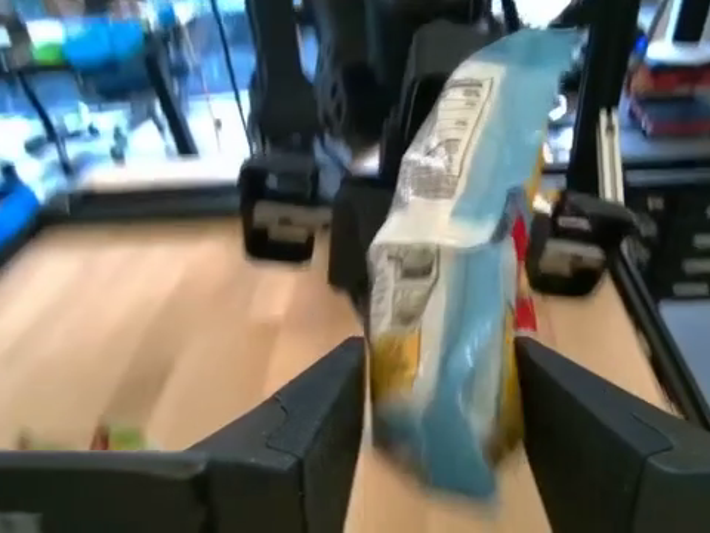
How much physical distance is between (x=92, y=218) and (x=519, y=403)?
713 millimetres

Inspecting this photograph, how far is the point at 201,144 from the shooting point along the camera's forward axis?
245.6 cm

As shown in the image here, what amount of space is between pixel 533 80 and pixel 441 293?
6.0 cm

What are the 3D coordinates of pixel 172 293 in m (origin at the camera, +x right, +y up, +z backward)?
(-0.201, -0.030, -0.545)

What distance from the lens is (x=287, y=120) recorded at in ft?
1.776

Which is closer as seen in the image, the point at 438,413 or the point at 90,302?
the point at 438,413

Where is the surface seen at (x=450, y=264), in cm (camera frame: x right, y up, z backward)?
(2.0, 0.0, -9.7)

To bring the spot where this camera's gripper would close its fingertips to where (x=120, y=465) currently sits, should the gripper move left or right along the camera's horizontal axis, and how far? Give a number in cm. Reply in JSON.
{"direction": "left", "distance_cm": 3.6}

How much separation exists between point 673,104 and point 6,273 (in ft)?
8.292

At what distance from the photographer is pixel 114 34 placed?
178.7 centimetres

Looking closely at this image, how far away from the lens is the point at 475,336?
0.303 feet

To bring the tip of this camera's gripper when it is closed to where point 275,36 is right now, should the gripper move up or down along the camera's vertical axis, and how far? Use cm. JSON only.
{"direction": "up", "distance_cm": 25.1}

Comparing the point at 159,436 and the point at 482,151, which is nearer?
the point at 482,151

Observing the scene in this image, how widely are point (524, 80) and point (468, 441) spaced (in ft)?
0.279

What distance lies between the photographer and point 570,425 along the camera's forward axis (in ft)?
0.240

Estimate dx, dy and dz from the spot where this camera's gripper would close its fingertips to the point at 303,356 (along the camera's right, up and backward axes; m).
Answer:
(-0.065, -0.063, -0.339)

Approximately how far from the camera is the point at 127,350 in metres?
0.487

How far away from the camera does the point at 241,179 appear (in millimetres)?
215

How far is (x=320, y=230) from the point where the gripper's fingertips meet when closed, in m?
0.142

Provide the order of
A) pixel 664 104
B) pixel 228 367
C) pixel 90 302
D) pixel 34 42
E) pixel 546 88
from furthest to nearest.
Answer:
1. pixel 664 104
2. pixel 34 42
3. pixel 90 302
4. pixel 228 367
5. pixel 546 88

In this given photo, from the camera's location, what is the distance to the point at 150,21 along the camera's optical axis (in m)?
1.984

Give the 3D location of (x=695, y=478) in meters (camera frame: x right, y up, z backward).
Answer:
(0.035, -0.022, -0.047)

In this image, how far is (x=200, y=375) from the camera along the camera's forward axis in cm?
44.9

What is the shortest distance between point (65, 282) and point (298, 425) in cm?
62.1

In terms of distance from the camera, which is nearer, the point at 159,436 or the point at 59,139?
the point at 159,436

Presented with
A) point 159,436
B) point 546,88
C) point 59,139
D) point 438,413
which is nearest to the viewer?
point 438,413

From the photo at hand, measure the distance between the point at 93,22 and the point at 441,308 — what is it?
215.7 cm
